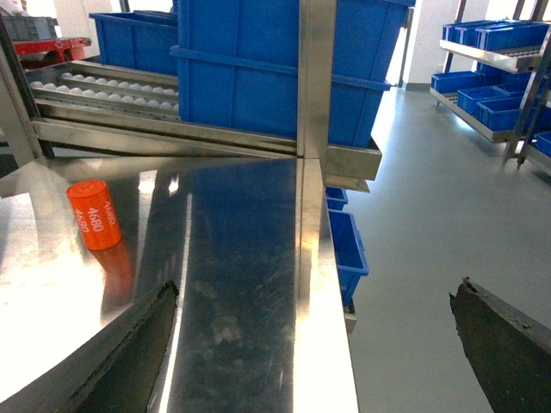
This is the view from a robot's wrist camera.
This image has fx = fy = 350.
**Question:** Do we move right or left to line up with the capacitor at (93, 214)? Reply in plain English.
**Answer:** In this image, the capacitor at (93, 214) sits on the gripper's left.

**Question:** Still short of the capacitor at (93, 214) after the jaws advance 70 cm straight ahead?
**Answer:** no

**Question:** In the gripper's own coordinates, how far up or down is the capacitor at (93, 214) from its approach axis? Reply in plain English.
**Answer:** The up/down move of the end effector in its own frame that lines it up with the capacitor at (93, 214) is 14.7 cm down.

